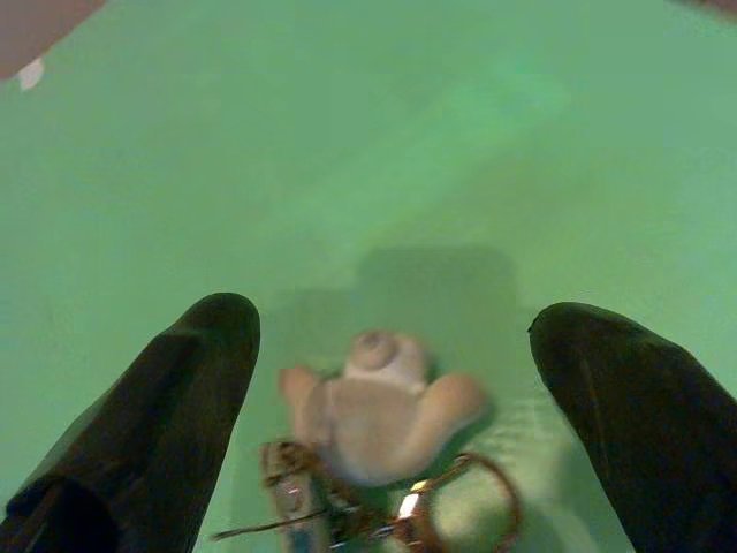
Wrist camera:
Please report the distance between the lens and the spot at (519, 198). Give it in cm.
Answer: I'd estimate 15 cm.
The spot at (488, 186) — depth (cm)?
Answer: Estimated at 15 cm.
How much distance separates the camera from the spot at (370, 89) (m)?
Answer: 0.19 m, roughly.
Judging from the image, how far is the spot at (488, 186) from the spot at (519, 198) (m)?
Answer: Roughly 0.01 m in a straight line.
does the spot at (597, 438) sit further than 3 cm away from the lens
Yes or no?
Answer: Yes
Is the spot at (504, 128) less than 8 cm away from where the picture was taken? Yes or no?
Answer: No
